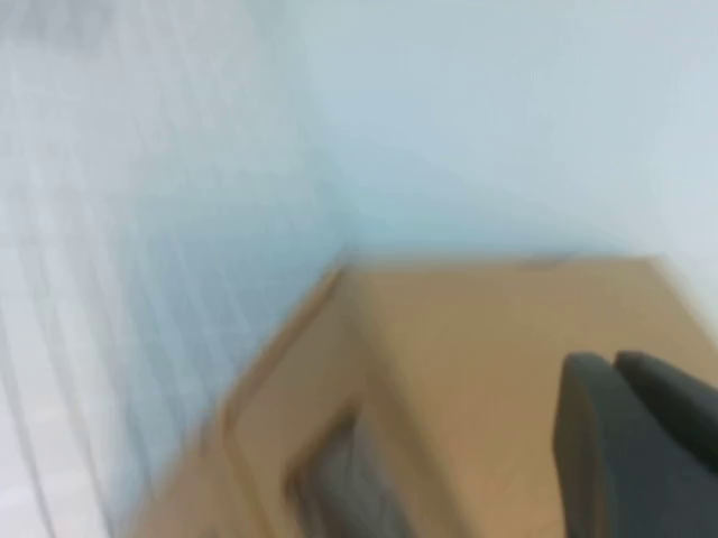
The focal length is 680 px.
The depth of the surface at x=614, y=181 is 61.1 cm.
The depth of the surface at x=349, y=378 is 32.3 cm.
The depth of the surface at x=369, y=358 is 31.5 cm.
